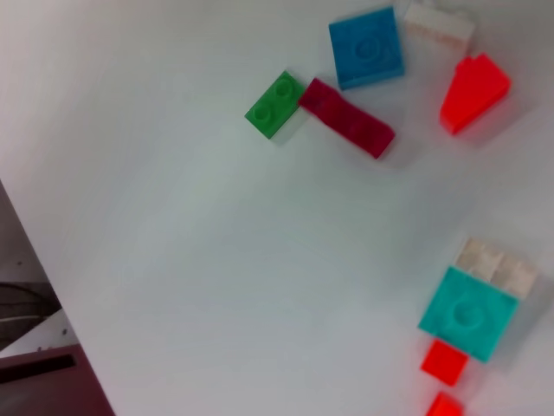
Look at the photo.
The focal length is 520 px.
The estimated depth of the spot at pixel (297, 79) from the camera is 0.273 m.
The camera sees the spot at pixel (237, 353) at a depth of 0.263 m.
The picture puts the spot at pixel (527, 276) at a depth of 0.227 m.
The estimated depth of the spot at pixel (540, 316) from the camera is 0.229 m.
The picture puts the spot at pixel (396, 128) at a depth of 0.256 m.
Of the two, the spot at pixel (498, 386) and the spot at pixel (142, 397), the farther is the spot at pixel (142, 397).
Between the spot at pixel (540, 316) and the spot at pixel (142, 397), the distance is 0.196 m.
The distance separating the spot at pixel (297, 79) and the spot at pixel (396, 128) is roughly 0.058 m.
